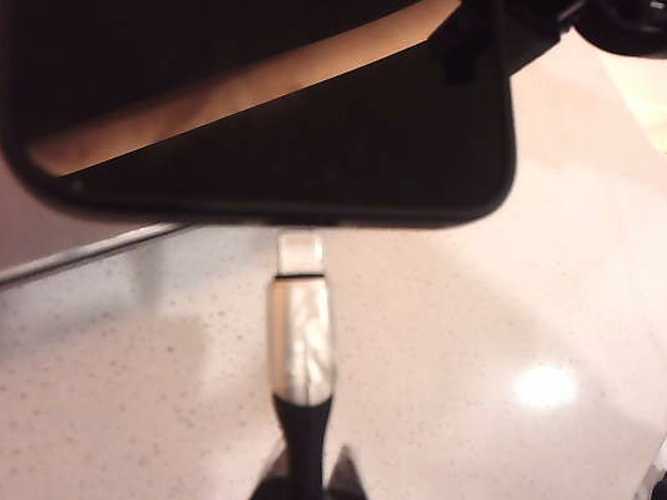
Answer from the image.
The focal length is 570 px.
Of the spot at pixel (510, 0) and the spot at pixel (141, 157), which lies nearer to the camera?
That's the spot at pixel (141, 157).

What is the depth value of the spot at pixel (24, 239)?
148 mm, roughly.

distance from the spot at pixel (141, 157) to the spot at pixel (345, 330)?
Around 152 mm, point to point.

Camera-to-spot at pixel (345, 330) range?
I'd estimate 217 mm.

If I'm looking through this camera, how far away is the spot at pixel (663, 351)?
349 mm, roughly.

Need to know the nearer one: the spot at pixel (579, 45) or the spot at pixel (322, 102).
The spot at pixel (322, 102), I think.

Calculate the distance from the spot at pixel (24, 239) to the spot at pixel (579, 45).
Just about 471 mm.

